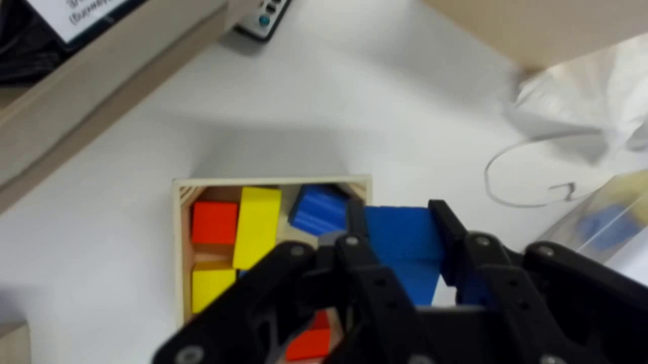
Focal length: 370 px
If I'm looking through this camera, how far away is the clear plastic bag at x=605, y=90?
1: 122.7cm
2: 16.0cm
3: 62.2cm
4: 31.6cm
4: 31.6cm
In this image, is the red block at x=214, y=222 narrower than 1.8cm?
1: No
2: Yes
1: No
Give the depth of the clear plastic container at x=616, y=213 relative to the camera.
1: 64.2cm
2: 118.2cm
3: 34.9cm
3: 34.9cm
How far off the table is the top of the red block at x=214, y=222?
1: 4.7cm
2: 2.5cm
2: 2.5cm
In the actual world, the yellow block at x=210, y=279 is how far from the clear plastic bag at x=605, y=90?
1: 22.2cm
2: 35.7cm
2: 35.7cm
